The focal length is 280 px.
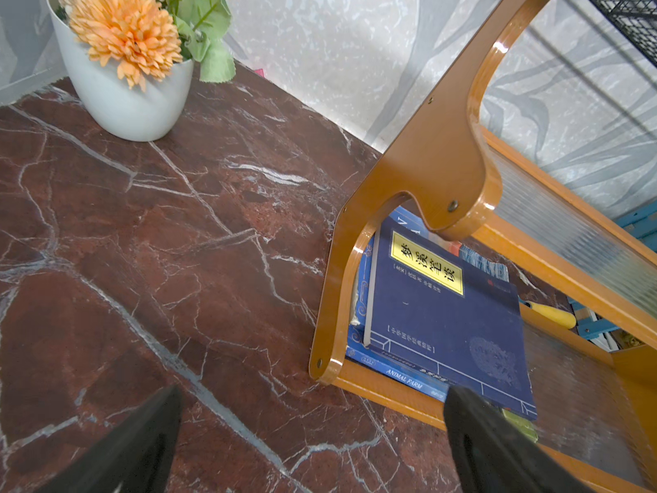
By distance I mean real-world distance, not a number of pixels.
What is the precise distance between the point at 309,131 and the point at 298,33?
14.2 centimetres

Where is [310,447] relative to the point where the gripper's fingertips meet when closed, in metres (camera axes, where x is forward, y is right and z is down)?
(0.101, -0.008, 0.084)

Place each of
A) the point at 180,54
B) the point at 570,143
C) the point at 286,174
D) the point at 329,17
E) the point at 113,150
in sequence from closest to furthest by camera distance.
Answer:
the point at 180,54 → the point at 113,150 → the point at 286,174 → the point at 329,17 → the point at 570,143

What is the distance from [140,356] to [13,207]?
13.3cm

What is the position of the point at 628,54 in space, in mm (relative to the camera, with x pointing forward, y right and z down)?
(392, 399, -240)

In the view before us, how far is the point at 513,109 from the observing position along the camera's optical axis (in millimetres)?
455

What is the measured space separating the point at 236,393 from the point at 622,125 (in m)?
0.639

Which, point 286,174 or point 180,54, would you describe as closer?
point 180,54

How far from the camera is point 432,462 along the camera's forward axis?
0.237 meters

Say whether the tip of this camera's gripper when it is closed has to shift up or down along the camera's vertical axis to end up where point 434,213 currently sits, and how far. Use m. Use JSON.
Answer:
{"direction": "up", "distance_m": 0.067}

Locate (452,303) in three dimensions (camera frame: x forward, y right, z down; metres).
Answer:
(0.278, 0.121, 0.052)

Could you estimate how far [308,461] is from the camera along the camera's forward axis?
0.626 ft

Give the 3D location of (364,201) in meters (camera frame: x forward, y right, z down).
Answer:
(0.260, 0.033, -0.039)

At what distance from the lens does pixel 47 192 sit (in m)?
0.193

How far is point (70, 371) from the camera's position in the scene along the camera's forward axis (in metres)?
0.152

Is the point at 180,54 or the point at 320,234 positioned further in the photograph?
the point at 320,234

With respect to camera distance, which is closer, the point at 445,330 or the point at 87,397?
the point at 87,397

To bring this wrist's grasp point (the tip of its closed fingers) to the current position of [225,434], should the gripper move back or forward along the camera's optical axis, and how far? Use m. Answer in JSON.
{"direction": "forward", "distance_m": 0.079}

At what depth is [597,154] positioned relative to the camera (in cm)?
48.6

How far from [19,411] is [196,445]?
9.2 cm

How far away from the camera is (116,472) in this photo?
0.063m

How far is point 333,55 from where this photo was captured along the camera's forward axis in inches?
16.94

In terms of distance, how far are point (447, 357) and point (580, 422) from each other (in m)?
0.269

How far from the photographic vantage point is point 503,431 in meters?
0.074

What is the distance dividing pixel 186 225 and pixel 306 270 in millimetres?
118

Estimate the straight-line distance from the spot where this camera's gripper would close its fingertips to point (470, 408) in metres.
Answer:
0.049

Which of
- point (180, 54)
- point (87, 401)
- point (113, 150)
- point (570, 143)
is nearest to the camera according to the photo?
point (87, 401)
